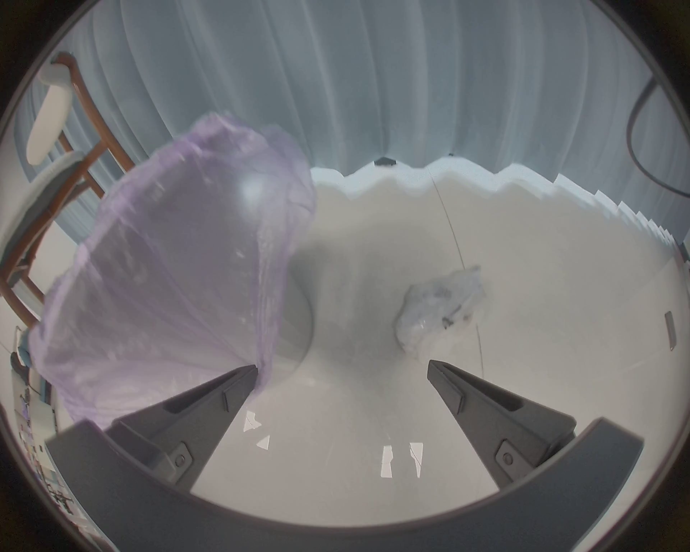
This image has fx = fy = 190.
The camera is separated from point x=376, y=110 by 32.2 cm.
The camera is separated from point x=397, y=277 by 27.2 cm.
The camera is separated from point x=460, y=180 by 38.3 cm.
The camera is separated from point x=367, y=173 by 46.2 cm.
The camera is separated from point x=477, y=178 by 37.9 cm.
